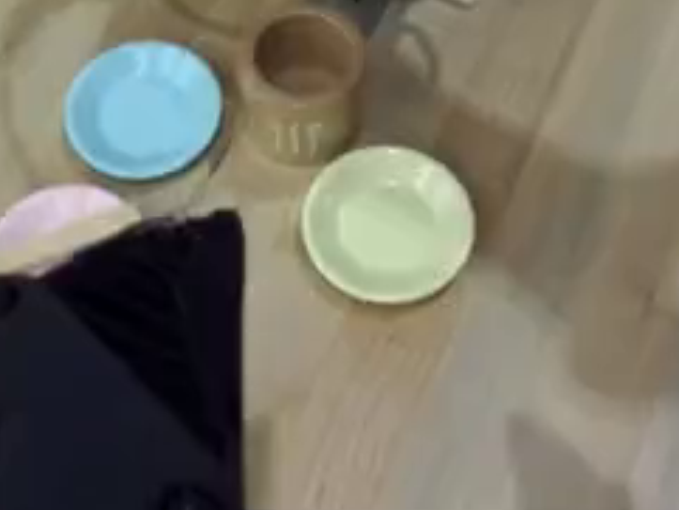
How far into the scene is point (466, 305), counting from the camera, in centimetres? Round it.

48 centimetres

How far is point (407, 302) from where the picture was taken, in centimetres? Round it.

48 centimetres

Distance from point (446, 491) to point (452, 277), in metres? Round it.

0.09 metres

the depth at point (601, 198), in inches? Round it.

20 inches

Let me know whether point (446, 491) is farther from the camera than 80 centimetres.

nope

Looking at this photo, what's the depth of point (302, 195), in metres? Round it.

0.50 metres

